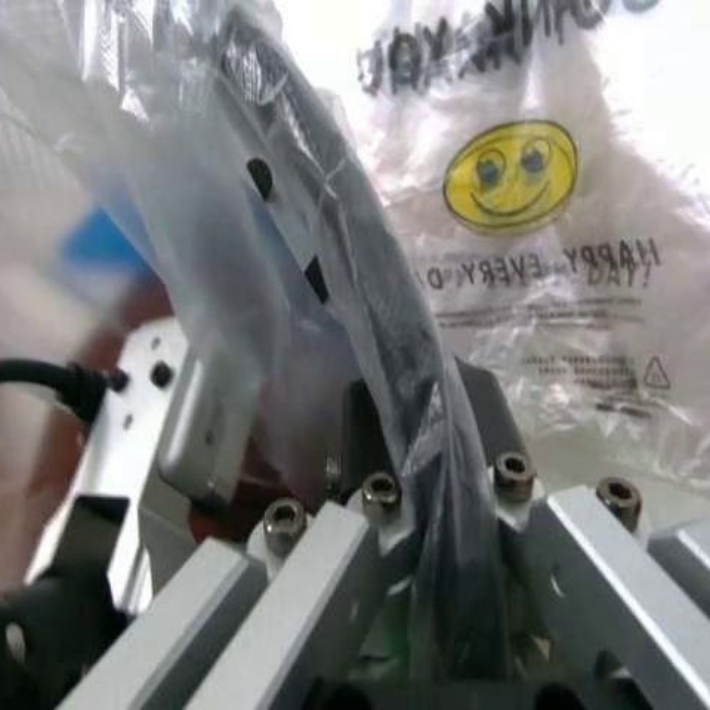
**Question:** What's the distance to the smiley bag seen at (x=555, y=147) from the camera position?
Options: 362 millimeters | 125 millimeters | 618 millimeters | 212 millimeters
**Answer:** 362 millimeters

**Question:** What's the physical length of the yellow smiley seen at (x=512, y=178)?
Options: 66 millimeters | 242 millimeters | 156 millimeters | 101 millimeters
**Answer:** 101 millimeters

